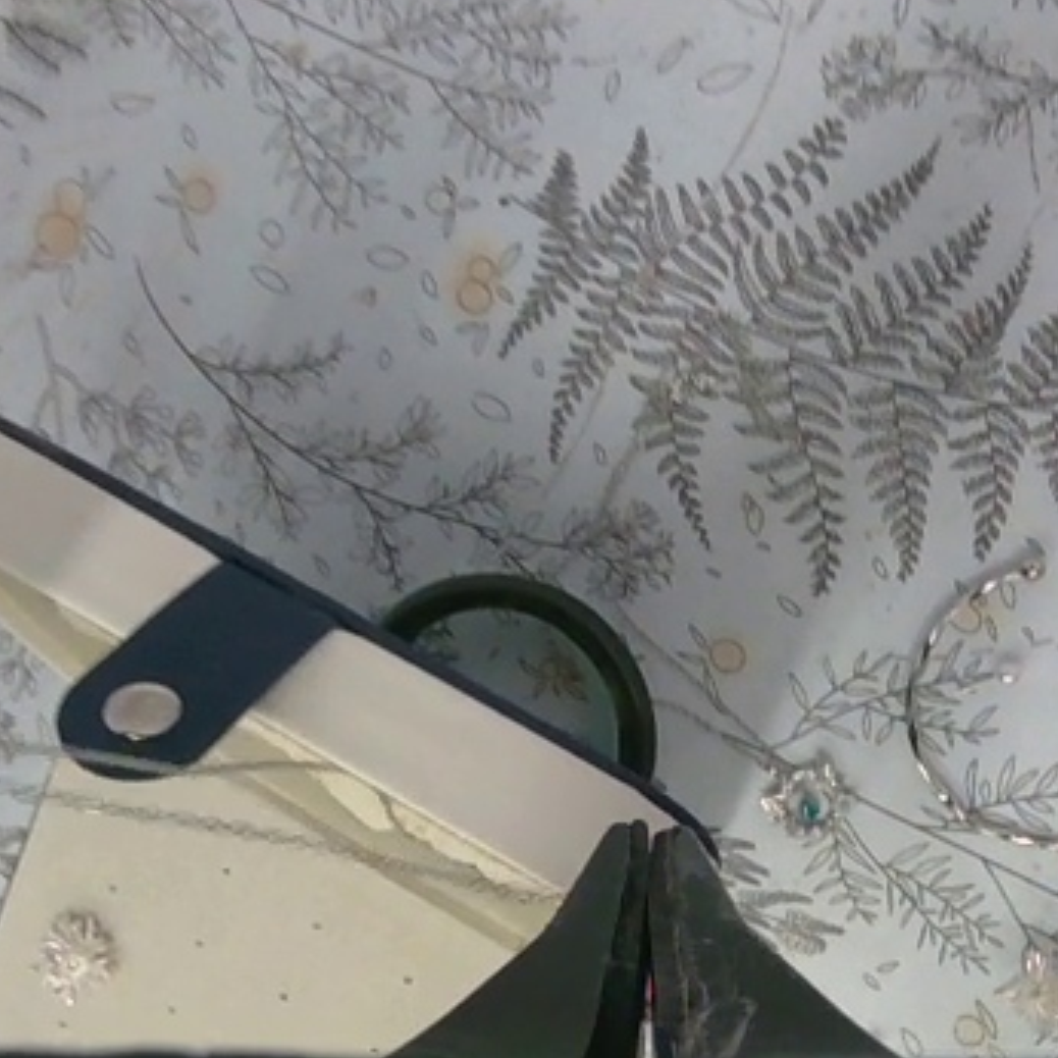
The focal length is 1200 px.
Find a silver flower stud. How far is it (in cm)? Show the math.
Pixel: (81, 952)
Endpoints: (52, 922), (97, 984)
Size in the image = √((97 - 52)² + (984 - 922)²) = 77 px
Physical size ≈ 1.9 cm
Distance = focal length × physical size / size in the image = 1200 × 1.9 / 77 = 29.6 cm
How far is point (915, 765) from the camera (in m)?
0.282
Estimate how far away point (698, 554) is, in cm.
28.6
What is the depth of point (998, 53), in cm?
25.8
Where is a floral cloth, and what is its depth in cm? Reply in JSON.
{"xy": [726, 295], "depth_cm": 27.6}
